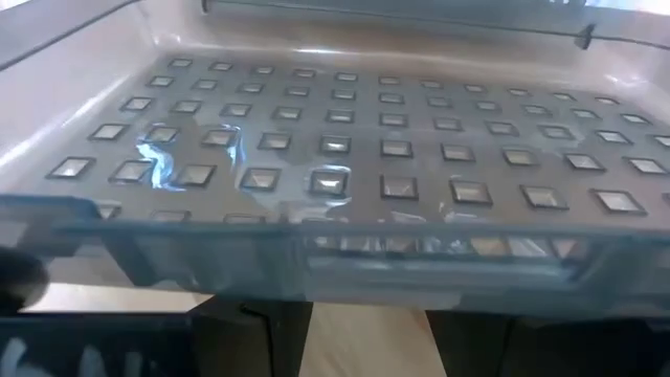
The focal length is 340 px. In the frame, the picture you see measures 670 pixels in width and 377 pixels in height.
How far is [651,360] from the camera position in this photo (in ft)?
0.12

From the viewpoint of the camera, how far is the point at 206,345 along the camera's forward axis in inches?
1.42

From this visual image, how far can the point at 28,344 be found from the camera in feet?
0.12

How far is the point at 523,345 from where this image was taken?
0.06m

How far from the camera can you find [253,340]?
5.0 cm

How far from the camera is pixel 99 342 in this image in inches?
1.37

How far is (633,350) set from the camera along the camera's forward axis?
0.04 meters
